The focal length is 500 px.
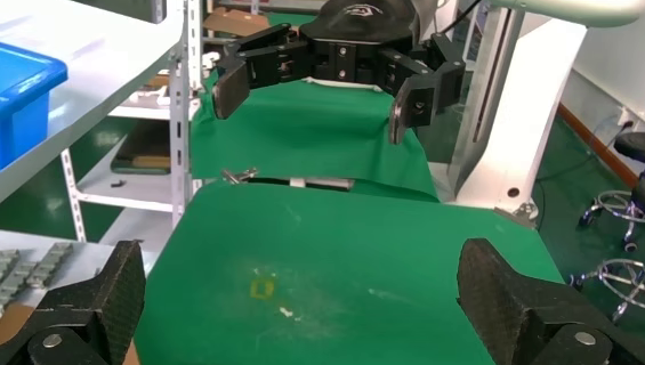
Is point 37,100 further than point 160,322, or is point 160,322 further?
point 160,322

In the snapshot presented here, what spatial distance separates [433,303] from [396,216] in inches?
8.45

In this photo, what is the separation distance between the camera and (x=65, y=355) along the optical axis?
0.09m

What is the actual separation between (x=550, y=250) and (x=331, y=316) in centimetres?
192.9

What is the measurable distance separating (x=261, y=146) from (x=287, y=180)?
157 mm

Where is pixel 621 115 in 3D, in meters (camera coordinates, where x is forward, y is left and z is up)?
(3.024, -1.669, 0.367)

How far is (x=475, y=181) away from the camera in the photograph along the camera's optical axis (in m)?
1.94

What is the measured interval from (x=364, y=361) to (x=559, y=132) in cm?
335.4

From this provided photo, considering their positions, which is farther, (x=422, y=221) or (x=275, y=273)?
(x=422, y=221)

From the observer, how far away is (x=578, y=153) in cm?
324.4

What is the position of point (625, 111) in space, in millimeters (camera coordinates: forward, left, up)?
(2989, -1667, 388)

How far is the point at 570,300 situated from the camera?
0.13 m

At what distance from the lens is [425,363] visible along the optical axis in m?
0.59

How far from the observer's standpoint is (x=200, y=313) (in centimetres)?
60.9

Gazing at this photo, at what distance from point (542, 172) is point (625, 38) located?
918 mm

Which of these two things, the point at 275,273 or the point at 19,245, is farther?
the point at 19,245

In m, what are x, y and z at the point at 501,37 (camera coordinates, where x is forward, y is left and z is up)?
(1.708, -0.569, 0.464)

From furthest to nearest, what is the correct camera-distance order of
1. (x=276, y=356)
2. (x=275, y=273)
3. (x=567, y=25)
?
(x=567, y=25) > (x=275, y=273) > (x=276, y=356)

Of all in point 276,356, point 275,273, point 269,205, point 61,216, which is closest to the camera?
point 276,356

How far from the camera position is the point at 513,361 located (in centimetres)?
12.8

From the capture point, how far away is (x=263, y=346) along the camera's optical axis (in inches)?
22.67

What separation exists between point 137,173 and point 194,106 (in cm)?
52.1

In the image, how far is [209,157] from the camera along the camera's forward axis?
140.4 cm
